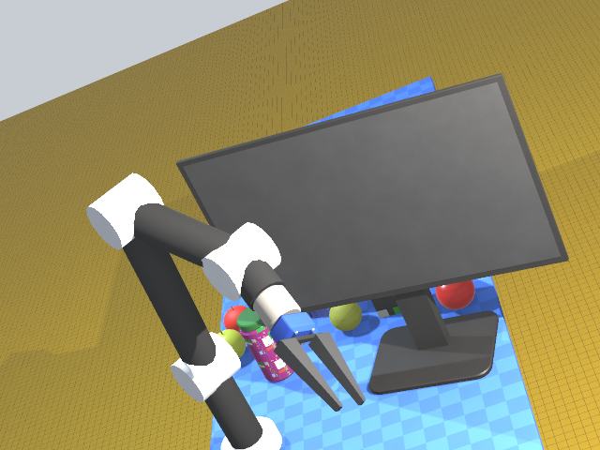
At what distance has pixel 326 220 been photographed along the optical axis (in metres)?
1.81

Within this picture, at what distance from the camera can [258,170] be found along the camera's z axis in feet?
5.86

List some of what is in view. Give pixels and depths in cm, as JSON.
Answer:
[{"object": "jar", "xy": [262, 346], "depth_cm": 200.6}]

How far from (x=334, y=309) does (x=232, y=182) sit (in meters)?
0.39

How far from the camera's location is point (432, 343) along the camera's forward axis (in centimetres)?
192.6

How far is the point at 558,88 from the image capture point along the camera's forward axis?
166.99 inches

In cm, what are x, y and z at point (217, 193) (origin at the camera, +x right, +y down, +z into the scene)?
(-13.5, -5.2, 183.3)

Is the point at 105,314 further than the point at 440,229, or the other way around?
the point at 105,314

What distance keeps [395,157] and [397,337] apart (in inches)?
16.48

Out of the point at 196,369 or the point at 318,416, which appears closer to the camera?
the point at 196,369

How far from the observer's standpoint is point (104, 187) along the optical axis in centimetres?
528.9

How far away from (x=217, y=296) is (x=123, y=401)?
1.762 feet

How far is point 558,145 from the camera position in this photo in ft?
12.77

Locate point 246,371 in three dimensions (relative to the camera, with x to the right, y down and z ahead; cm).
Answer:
(-10.3, 27.9, 212.4)

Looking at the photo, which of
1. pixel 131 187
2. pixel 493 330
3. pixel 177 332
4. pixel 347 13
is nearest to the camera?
pixel 131 187

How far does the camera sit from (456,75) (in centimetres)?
471.2

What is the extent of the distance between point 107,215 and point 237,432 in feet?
1.57

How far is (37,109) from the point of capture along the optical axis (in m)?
6.75
